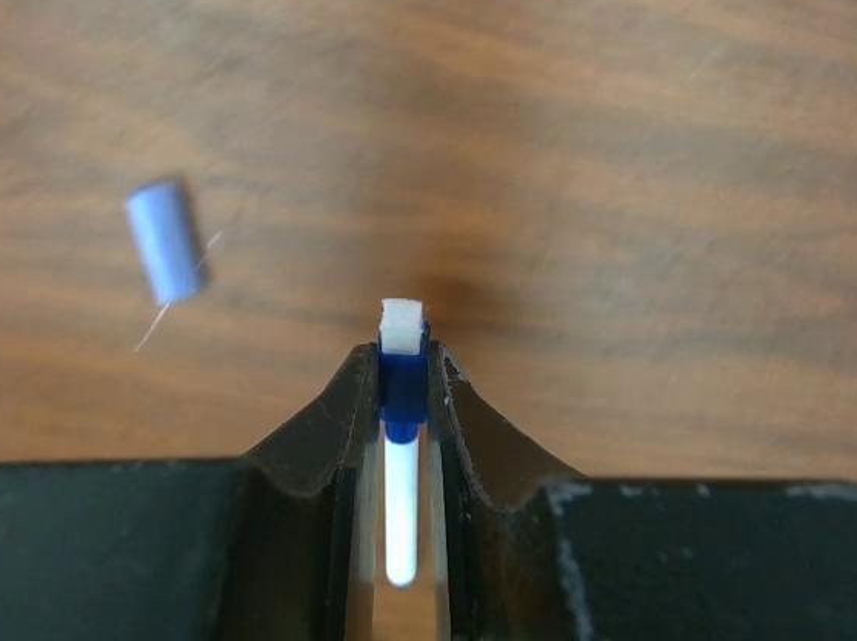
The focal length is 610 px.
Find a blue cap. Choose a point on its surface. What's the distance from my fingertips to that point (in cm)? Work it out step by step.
Where the fingertips would meet: at (403, 356), depth ~ 14.9 cm
Blue cap: at (162, 228), depth ~ 15.8 cm
Forward = object depth - fingertip depth = 15.8 - 14.9 = 0.9 cm
Right of the fingertips ~ -6.3 cm
Down from the fingertips ~ -3.2 cm
Total distance = sqrt(forward**2 + right**2 + down**2) = sqrt(0.9**2 + (-6.3)**2 + (-3.2)**2) = 7.1 cm
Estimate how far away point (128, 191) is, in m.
0.16
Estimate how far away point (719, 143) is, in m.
0.15
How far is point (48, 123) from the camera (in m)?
0.16
